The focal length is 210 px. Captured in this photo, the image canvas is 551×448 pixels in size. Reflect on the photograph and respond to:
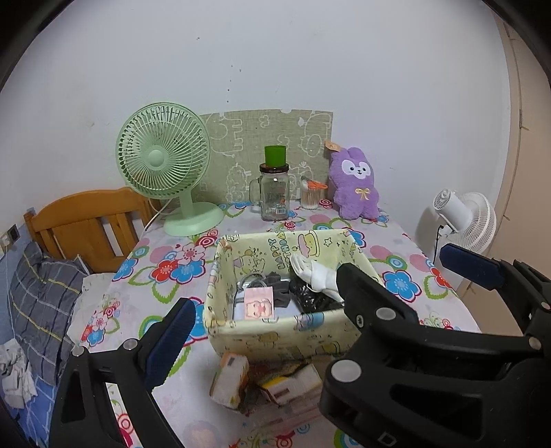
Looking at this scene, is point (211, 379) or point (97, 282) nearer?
point (211, 379)

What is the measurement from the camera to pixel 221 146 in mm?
561

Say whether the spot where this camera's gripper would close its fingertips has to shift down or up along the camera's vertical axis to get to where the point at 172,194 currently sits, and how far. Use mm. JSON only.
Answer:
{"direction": "up", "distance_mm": 140}

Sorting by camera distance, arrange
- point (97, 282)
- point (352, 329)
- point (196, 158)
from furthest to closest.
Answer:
point (97, 282) > point (196, 158) > point (352, 329)

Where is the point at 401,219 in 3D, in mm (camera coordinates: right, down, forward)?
(499, -89, 747)

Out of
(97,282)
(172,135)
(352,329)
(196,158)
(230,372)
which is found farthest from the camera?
(97,282)

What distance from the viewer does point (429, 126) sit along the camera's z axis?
54.1cm

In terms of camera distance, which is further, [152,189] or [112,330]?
[152,189]

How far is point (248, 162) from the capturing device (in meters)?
0.595

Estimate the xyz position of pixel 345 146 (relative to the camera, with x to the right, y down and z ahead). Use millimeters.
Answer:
(210, -292, 588)

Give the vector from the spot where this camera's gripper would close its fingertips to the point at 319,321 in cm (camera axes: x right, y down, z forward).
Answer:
(3.9, 4.0, 5.5)

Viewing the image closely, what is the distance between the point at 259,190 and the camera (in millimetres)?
634

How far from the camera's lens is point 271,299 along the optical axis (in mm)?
274

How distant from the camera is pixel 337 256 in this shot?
33.3cm

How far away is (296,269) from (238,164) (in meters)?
0.438

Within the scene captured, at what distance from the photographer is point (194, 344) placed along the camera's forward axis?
0.256 m

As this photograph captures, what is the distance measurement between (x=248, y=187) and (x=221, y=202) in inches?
3.99

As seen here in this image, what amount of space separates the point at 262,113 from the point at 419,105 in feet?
1.789

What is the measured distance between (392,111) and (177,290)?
772 mm

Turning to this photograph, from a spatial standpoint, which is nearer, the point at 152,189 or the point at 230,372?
the point at 230,372

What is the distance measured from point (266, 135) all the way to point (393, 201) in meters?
0.513

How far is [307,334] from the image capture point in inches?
7.80

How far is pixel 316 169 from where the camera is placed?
62.4 centimetres

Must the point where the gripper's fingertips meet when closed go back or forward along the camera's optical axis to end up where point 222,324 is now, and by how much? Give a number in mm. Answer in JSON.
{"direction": "forward", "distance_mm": 46}

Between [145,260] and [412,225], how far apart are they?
0.945 m

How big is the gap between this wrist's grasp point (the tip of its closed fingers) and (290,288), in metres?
0.160

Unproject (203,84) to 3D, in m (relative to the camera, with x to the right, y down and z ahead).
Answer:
(-0.207, -0.437, 0.448)
